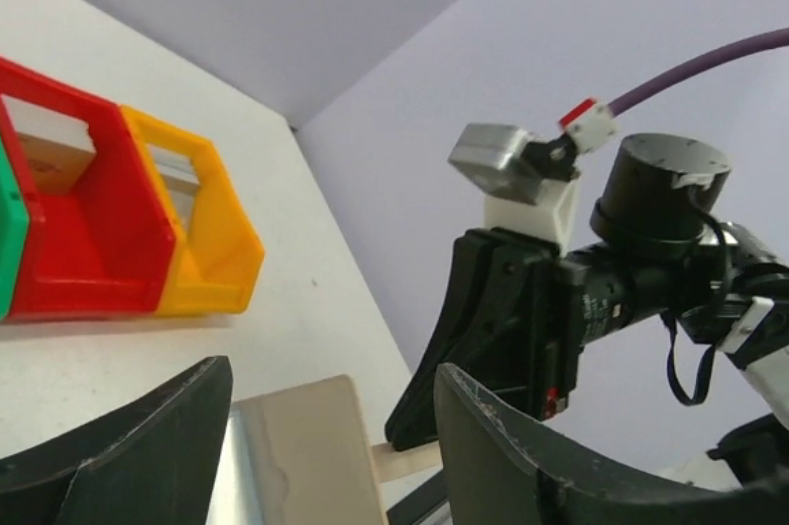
Please report the left/right offset of the orange bin at pixel (216, 264) from the gripper. (Unit: cm) 13.4 left
What is the projected distance from the fingertips to the orange bin at pixel (216, 264) along the approach direction? (Unit: cm) 30.2
